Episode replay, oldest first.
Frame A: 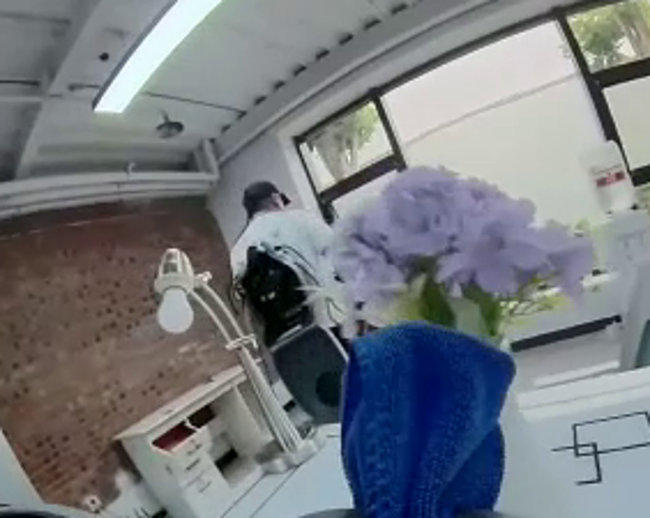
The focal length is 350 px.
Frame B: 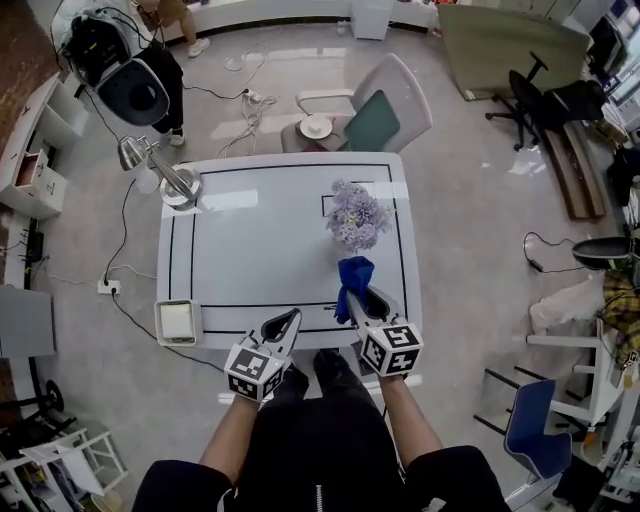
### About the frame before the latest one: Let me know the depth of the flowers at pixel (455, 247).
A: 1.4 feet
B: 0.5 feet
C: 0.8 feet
B: 0.5 feet

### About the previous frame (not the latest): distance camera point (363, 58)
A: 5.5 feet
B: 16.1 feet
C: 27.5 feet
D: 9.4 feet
D: 9.4 feet

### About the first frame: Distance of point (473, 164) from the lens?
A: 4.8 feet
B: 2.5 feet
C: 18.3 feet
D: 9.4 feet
D: 9.4 feet

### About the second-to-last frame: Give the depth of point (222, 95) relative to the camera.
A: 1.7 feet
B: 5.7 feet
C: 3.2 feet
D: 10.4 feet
D: 10.4 feet

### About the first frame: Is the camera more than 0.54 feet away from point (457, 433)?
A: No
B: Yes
A: No

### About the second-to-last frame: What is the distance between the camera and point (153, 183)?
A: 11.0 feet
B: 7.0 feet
A: 11.0 feet

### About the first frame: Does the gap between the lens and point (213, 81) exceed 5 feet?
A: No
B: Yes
B: Yes

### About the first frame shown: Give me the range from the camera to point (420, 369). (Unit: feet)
0.3 feet

